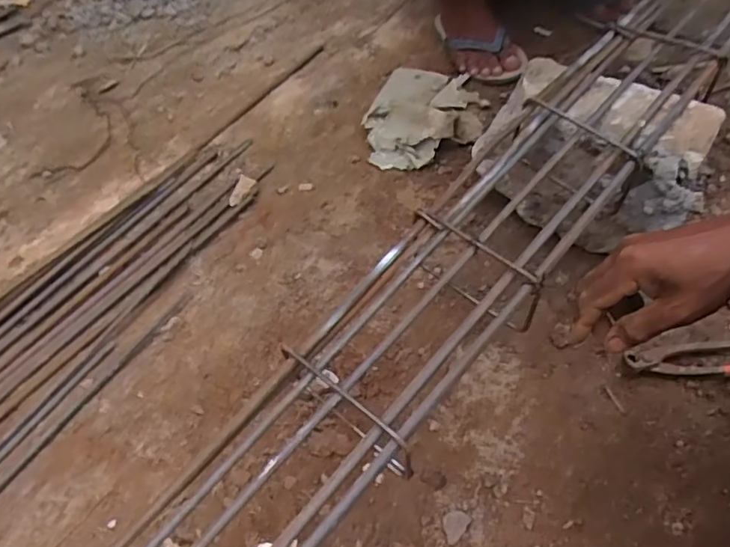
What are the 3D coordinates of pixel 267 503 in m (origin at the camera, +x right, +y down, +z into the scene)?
(-0.104, 0.249, 0.601)

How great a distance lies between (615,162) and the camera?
21.68 inches

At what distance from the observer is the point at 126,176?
92.0 cm

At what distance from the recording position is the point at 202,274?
2.610 feet

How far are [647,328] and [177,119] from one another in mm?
846

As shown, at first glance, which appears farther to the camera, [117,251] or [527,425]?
[117,251]

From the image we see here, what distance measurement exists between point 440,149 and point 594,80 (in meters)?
0.27

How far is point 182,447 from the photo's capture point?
0.64 metres

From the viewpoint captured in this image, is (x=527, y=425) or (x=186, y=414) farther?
(x=186, y=414)

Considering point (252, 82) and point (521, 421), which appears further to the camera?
point (252, 82)

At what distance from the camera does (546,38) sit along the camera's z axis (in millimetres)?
999

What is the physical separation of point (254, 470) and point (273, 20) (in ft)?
2.88

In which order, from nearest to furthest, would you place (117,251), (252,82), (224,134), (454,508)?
1. (454,508)
2. (117,251)
3. (224,134)
4. (252,82)

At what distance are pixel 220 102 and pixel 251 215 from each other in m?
0.28

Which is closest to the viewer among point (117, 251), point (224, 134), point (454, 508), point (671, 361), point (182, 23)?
point (454, 508)

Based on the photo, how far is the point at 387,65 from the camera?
1.00 m

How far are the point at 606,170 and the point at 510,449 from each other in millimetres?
311

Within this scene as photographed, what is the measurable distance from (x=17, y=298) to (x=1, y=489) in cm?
25.2

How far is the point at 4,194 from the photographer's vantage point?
0.92m

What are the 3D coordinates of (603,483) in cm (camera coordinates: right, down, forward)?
(24.7, 21.7, 55.8)

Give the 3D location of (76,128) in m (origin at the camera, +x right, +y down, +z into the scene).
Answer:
(-0.496, -0.250, 0.987)

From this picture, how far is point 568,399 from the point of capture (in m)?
0.62

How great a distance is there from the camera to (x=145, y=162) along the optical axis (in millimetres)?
926
